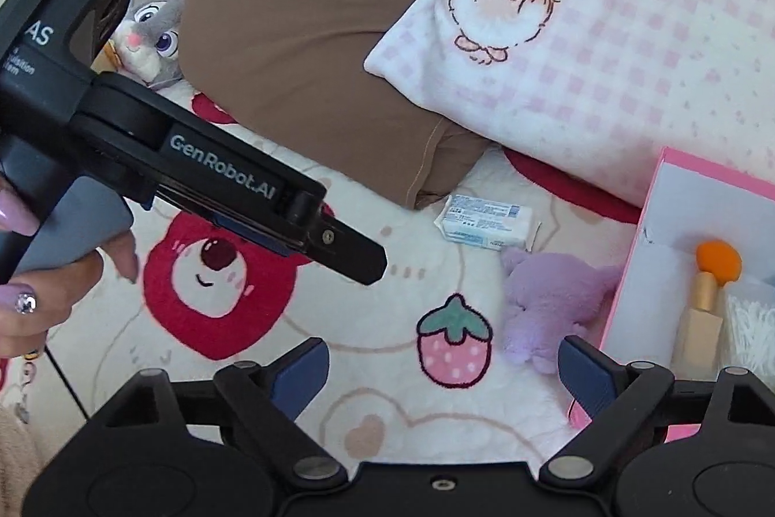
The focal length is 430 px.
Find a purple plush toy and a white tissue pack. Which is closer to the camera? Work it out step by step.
Purple plush toy: pixel (554, 300), depth: about 31.5 cm
White tissue pack: pixel (485, 222), depth: about 38.7 cm
Comparison: 31.5 < 38.7
Answer: purple plush toy
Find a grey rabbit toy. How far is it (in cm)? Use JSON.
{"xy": [155, 37], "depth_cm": 61.9}
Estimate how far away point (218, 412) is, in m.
0.080
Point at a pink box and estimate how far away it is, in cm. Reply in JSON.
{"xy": [672, 187], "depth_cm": 32.6}
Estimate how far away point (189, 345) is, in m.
0.345
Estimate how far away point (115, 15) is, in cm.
12.6
